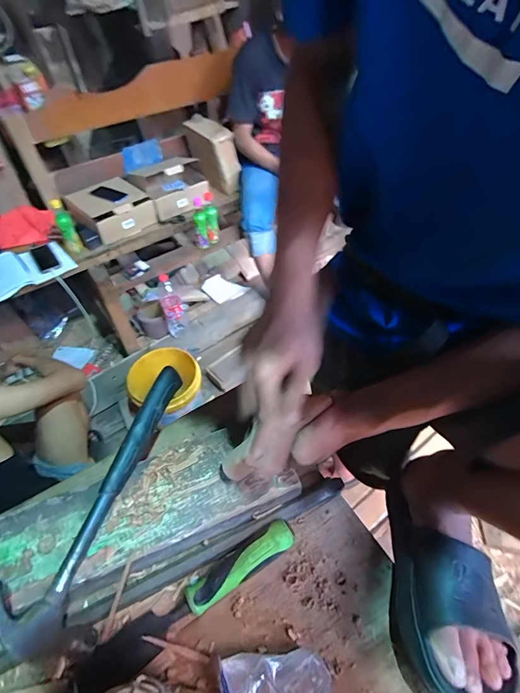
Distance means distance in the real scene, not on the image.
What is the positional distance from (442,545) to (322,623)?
0.484 ft

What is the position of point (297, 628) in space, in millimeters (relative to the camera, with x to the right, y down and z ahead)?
(38, 288, 371)

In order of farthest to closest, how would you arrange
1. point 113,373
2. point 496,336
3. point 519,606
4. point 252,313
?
point 252,313 → point 113,373 → point 519,606 → point 496,336

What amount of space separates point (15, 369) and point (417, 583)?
127.5cm

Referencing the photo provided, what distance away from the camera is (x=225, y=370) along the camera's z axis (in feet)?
5.056

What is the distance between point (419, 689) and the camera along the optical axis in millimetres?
335

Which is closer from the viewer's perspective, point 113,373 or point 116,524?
point 116,524

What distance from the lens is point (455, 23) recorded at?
0.537 feet

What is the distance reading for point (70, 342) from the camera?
1.765 meters

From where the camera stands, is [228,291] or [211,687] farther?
[228,291]

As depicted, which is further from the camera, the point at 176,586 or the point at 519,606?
the point at 519,606

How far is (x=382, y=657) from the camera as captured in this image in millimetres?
351

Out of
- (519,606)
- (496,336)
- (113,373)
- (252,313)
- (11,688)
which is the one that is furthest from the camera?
(252,313)

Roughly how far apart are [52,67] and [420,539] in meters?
2.531

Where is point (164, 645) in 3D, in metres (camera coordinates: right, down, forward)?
(-0.096, 0.299, 0.363)

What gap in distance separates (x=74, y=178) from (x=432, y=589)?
69.04 inches

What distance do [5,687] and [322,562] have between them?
0.337m

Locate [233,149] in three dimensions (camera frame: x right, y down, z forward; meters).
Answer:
(-0.111, -0.837, 1.541)

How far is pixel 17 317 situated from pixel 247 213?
111.8cm

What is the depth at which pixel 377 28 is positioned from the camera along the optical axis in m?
0.194

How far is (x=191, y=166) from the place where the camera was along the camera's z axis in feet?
5.075

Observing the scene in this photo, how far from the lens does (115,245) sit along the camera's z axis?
143.3cm

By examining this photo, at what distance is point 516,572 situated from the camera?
109.5cm
